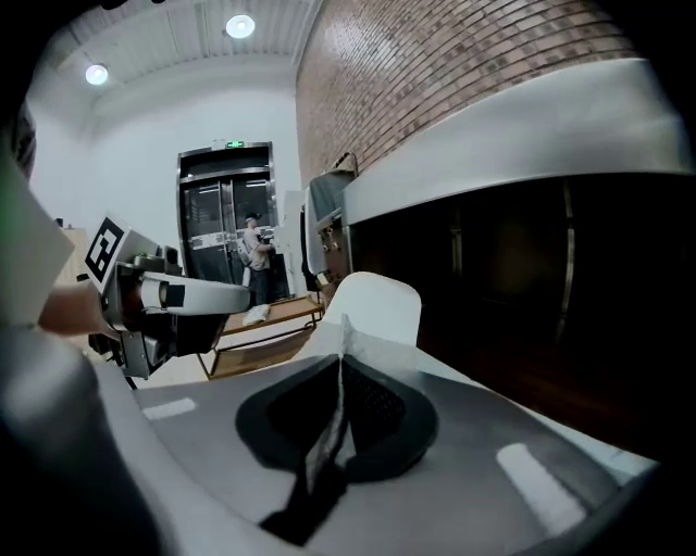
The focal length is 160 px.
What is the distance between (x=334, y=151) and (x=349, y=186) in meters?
1.576

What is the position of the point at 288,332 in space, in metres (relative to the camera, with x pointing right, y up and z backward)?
(-0.366, -0.388, -1.030)

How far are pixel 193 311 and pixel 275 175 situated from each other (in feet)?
11.620

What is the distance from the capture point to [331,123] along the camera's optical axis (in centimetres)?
135.7

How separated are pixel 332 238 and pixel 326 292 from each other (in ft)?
0.504

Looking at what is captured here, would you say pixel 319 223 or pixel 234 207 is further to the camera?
pixel 234 207

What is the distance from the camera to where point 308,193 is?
2.690ft

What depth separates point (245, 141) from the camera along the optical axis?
2.401 meters

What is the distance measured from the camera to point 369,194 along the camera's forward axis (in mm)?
244

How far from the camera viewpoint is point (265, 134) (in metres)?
2.533

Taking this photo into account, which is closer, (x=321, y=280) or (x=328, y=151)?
(x=321, y=280)

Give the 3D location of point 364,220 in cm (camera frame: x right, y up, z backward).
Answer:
(3.8, 9.7, -28.4)

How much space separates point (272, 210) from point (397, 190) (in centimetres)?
343.0

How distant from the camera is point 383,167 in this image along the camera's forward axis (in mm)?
200

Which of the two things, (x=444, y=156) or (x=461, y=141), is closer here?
(x=461, y=141)

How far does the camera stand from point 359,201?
27.4 cm

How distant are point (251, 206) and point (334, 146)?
2.260m

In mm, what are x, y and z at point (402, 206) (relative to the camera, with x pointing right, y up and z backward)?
(74, 85, -190)

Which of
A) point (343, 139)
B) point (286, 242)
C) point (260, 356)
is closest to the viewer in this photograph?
point (260, 356)

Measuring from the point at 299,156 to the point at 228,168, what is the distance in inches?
56.58

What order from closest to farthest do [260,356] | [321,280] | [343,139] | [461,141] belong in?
[461,141], [321,280], [260,356], [343,139]

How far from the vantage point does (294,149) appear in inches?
111.85

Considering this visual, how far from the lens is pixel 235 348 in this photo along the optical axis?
86.7cm
